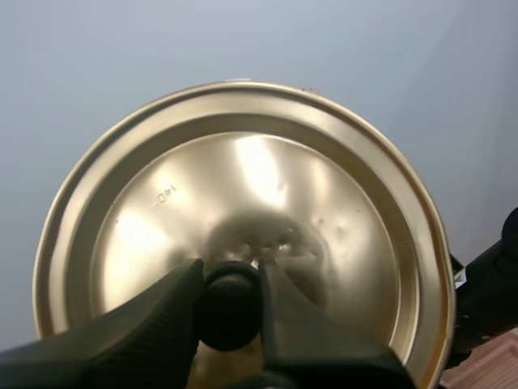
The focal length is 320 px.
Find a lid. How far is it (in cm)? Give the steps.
Location: (227, 170)
Edges: (57, 196), (446, 249)
Apparent size = √((446 − 57)² + (249 − 196)²) = 393 px
Actual size ≈ 16.2 cm
Distance from the camera = focal length × actual size / apparent size = 320 × 16.2 / 393 = 13.2 cm
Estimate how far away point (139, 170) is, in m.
0.140
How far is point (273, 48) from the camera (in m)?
0.380
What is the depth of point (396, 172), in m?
0.126
